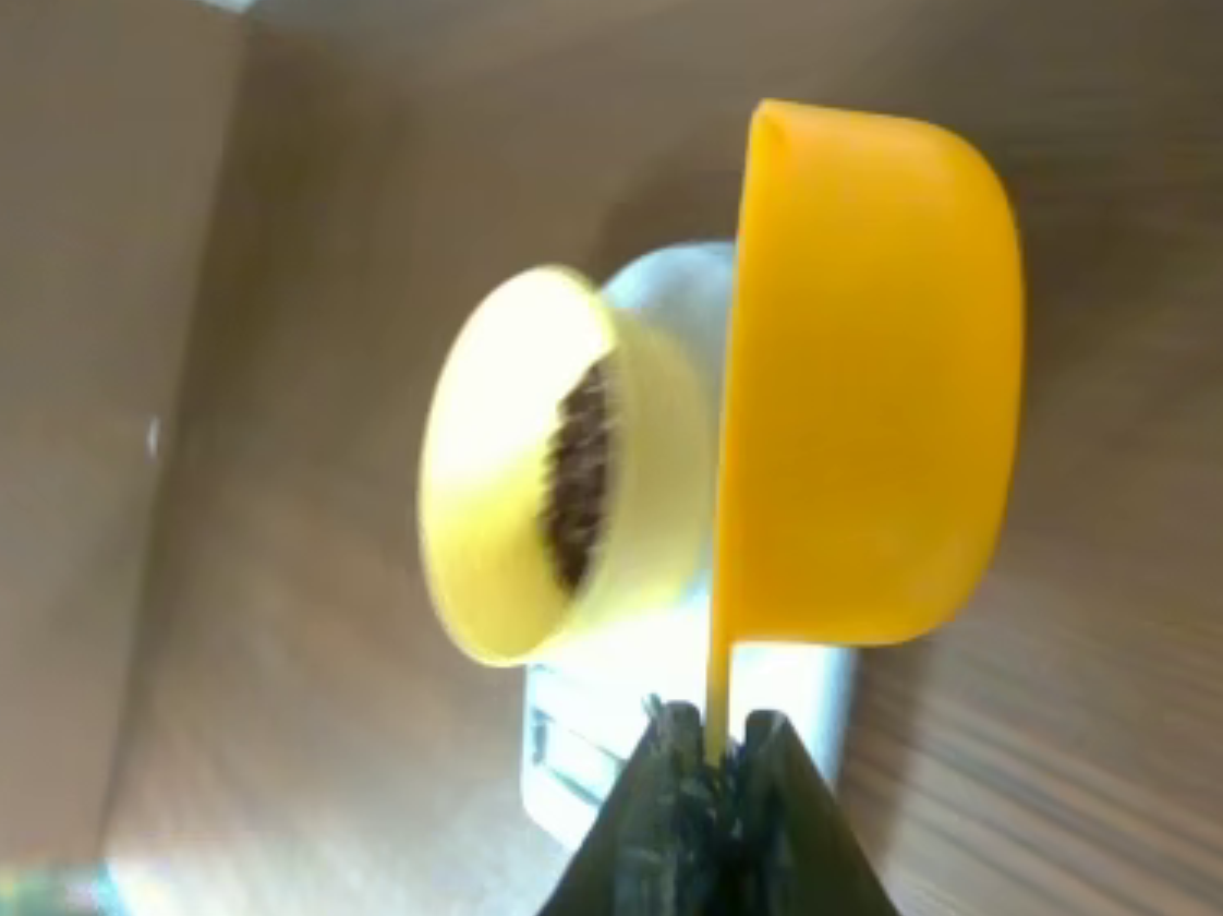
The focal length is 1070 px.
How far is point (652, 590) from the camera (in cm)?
30.3
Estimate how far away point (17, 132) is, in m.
0.904
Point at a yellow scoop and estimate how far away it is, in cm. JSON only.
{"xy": [871, 368], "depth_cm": 10.6}
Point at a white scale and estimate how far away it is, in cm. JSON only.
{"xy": [560, 714], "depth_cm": 39.8}
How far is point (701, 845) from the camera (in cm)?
7.2
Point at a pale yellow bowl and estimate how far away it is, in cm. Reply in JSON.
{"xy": [544, 328], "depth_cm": 35.8}
